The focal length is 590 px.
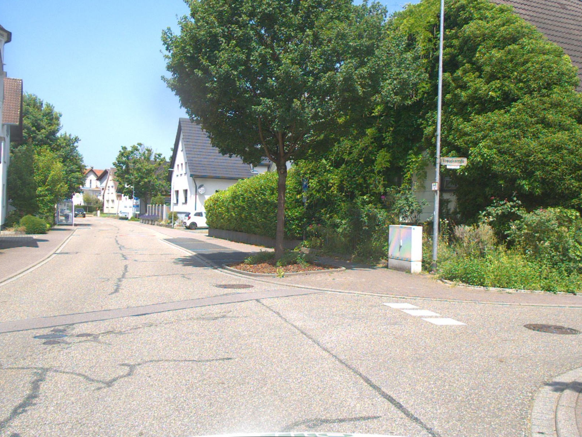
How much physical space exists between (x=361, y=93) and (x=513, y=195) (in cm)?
516

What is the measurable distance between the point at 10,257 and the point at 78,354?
13.7m

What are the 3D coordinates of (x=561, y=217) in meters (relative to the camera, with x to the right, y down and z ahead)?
(6.40, -0.01, 14.06)

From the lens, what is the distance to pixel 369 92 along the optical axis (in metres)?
13.8

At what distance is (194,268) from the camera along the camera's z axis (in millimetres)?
15858

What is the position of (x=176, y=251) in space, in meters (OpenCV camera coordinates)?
(-4.42, 1.22, 22.51)

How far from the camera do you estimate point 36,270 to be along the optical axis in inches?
596

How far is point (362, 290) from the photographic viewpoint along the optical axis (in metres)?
11.9

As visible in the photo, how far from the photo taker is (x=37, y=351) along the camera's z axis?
254 inches

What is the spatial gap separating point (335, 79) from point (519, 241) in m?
6.05

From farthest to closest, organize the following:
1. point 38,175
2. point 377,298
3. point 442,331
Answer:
point 38,175 → point 377,298 → point 442,331

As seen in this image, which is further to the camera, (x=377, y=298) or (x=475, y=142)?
(x=475, y=142)

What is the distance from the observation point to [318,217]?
75.7ft

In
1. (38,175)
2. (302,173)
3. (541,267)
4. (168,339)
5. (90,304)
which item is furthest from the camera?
(38,175)

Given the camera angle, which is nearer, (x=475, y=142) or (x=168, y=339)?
(x=168, y=339)

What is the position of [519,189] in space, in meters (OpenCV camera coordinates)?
(5.69, -0.68, 14.77)

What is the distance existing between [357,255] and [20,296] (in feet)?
35.7

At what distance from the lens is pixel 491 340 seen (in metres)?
7.60

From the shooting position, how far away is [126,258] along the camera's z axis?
63.0 ft

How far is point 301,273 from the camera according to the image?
14.4m

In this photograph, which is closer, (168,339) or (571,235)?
(168,339)

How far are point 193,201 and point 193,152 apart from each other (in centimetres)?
438

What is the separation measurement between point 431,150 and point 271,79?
254 inches
